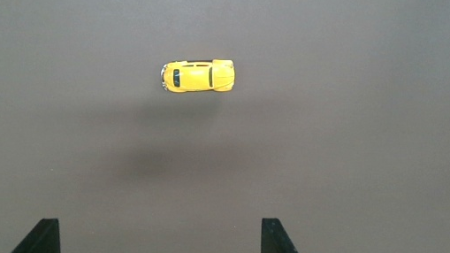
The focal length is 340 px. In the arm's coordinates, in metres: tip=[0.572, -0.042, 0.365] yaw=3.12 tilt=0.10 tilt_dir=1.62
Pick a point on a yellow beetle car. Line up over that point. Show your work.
Yellow beetle car: pixel (181, 76)
Going straight down, the gripper lands at: (174, 91)
Gap right in the picture ≈ 0.011 m
Gap up in the picture ≈ 0.024 m
Picture right, in the arm's axes = (cos(yaw), sin(yaw)) = (cos(3.12), sin(3.12)) = (-1.000, 0.022)
Picture up, in the arm's axes = (-sin(yaw), cos(yaw)) = (-0.022, -1.000)
Move = gap right × picture right + gap up × picture up = 0.011 × (-1.000, 0.022) + 0.024 × (-0.022, -1.000) = (-0.012, -0.024) m
New position = tip + move = (0.572, -0.042) + (-0.012, -0.024) = (0.560, -0.066) m
Distance to move = √((-0.012)² + (-0.024)²) = 0.027 m
Lined up before the move (within 0.02 m)? 0.027 ≥ 0.02, so no
